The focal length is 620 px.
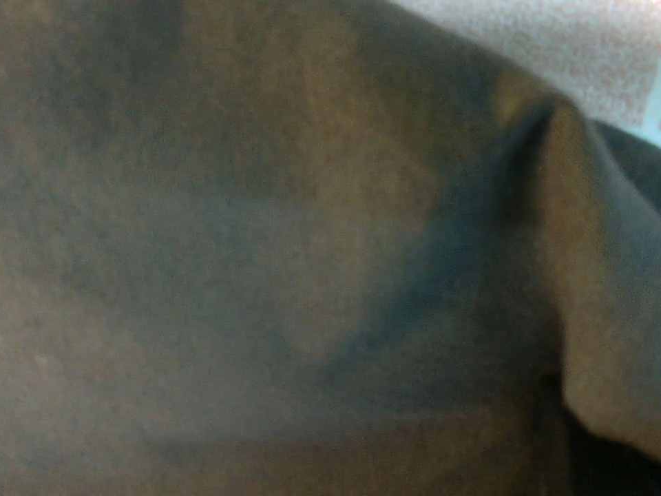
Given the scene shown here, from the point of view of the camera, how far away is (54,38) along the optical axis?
10.5 centimetres

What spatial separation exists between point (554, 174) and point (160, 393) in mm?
87

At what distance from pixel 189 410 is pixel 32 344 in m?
0.033

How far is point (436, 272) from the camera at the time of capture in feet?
0.360

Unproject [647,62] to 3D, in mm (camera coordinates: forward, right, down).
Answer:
(93, 49, -29)

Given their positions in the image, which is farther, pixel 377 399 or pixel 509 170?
pixel 377 399

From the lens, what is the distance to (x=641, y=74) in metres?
0.094

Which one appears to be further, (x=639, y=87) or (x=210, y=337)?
(x=210, y=337)

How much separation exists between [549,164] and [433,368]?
0.045m

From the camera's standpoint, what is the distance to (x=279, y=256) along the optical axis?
0.373 ft

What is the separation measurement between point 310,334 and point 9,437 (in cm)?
7.3

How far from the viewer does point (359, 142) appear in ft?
0.339

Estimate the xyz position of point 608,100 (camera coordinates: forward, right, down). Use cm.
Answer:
(9.7, 4.4, -2.3)

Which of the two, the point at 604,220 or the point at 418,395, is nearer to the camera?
the point at 604,220

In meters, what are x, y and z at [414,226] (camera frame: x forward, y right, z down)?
(0.106, 0.014, -0.004)

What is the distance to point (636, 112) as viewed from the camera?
9.7 cm

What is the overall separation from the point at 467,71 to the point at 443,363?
0.054 meters

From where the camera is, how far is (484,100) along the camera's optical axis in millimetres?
99

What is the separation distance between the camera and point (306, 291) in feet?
0.377

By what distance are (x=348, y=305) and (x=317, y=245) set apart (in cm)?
1.2

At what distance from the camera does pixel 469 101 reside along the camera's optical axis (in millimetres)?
99
